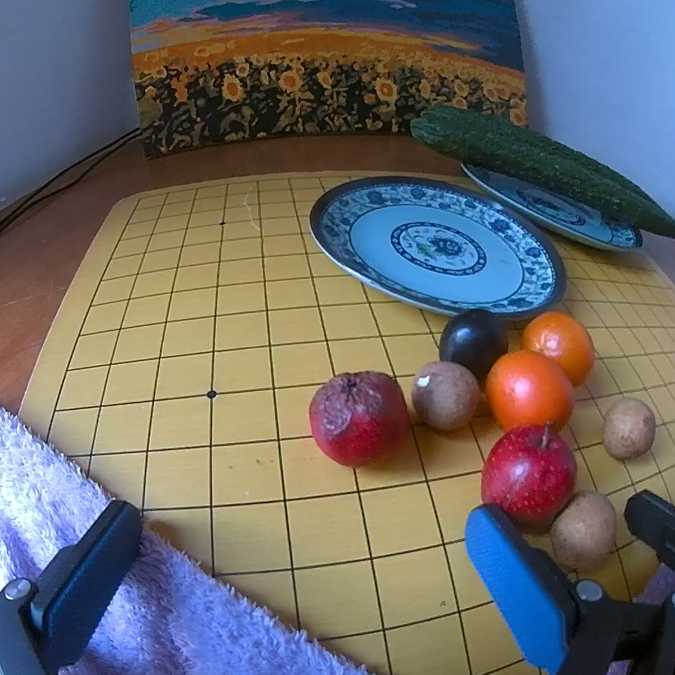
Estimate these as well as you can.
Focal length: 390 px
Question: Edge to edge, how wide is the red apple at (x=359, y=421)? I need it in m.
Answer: about 0.029 meters

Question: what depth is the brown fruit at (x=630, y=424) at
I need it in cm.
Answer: about 11.0 centimeters

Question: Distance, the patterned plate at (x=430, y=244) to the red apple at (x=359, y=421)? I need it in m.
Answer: about 0.144 meters

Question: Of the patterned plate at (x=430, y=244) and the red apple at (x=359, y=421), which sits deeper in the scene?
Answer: the patterned plate

